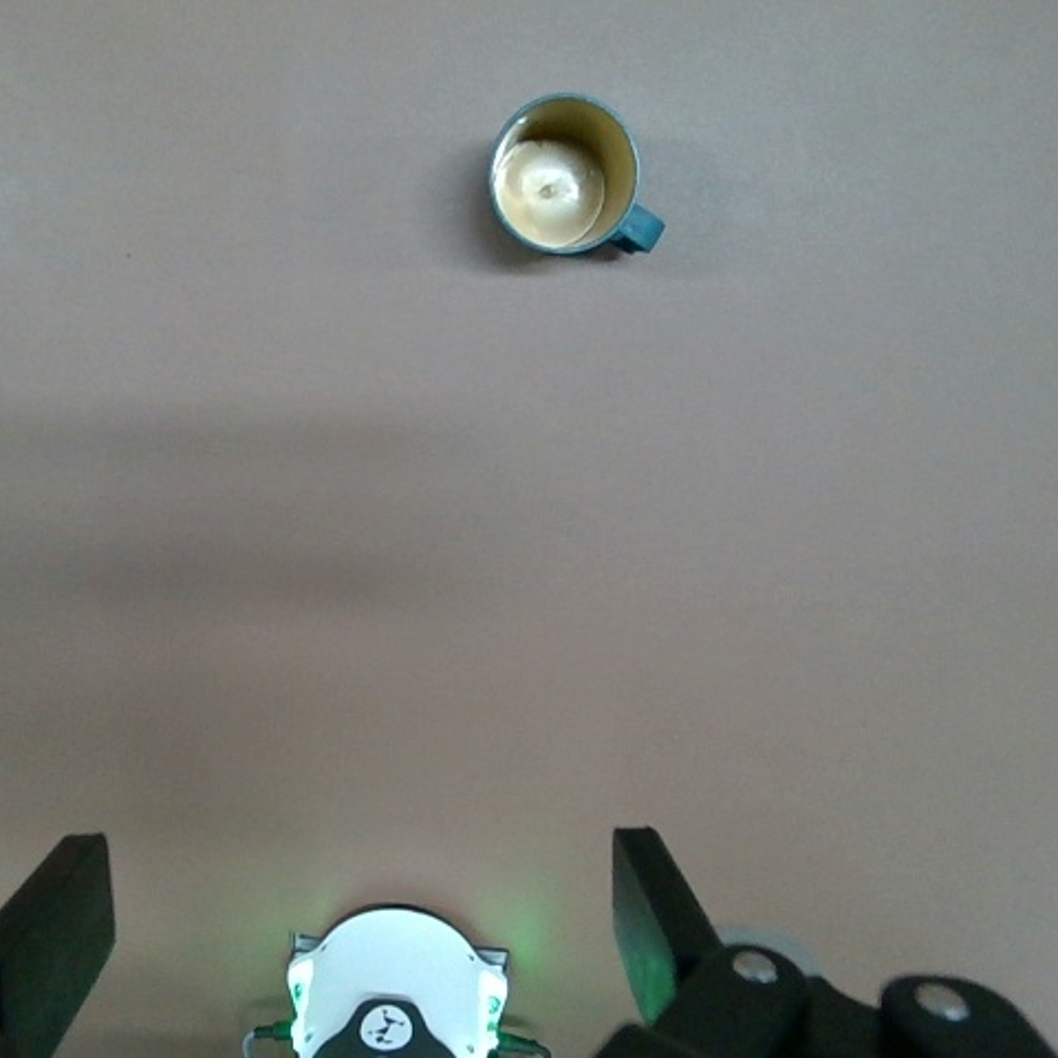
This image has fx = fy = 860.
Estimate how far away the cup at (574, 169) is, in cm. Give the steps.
Real size ~ 9.5 cm
Edge pixels: (572, 93), (577, 251)
Apparent size = sqrt((577 - 572)**2 + (251 - 93)**2) = 158 px
Distance from the camera = focal length * real size / apparent size = 860 * 9.5 / 158 = 51.7 cm
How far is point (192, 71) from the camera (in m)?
0.54
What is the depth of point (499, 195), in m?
0.54
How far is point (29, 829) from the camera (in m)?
0.71
